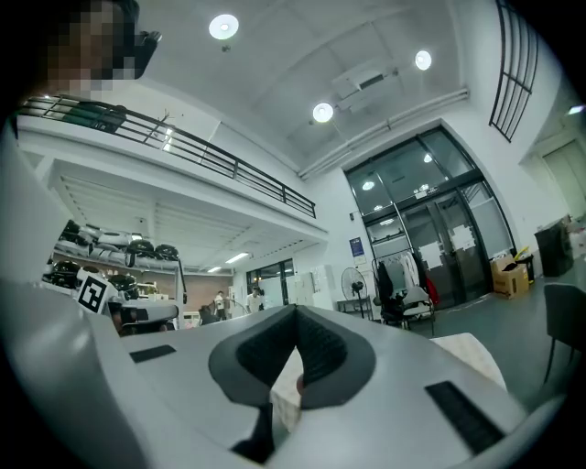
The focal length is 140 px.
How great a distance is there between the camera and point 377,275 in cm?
283.6

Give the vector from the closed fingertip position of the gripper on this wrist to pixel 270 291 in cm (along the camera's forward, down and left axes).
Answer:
(533.3, 217.2, 108.5)

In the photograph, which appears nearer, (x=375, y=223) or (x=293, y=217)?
(x=293, y=217)

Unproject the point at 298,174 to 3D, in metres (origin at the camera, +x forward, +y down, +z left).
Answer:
(4.627, -2.241, -0.036)

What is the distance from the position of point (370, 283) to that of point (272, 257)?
364.3cm

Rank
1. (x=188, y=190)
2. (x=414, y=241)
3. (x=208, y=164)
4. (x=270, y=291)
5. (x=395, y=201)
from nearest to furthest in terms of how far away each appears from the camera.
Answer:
(x=188, y=190)
(x=208, y=164)
(x=414, y=241)
(x=395, y=201)
(x=270, y=291)

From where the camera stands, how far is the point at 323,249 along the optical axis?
13.000 ft

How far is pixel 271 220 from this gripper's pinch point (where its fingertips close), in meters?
2.395

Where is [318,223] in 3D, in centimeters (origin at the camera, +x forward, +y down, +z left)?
(358.9, -36.5, -55.6)

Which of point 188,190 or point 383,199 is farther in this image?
point 383,199

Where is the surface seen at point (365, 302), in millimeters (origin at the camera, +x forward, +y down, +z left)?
(2916, 1542, -1633)

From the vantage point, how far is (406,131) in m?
2.729

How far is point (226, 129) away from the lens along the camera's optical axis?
8.936ft

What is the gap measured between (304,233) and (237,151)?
2.497 m

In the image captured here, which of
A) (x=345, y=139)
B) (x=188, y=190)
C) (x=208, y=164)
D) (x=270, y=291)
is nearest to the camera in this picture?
(x=188, y=190)

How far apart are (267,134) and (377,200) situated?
3.813 metres

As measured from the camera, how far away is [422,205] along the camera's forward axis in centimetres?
268.5

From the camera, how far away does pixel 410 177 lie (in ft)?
9.765

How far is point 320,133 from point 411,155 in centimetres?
299.2

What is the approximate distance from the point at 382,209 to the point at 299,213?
2.235 metres

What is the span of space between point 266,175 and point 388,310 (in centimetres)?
406.2

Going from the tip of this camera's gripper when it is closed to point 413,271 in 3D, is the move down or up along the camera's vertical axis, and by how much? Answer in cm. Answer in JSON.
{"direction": "down", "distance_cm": 61.1}

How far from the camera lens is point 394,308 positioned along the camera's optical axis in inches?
94.65

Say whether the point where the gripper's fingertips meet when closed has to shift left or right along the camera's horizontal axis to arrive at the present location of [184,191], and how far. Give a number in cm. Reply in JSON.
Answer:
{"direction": "left", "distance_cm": 140.1}

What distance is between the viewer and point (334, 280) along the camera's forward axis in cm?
354.4

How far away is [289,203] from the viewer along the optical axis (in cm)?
352.7

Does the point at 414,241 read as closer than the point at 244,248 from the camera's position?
Yes
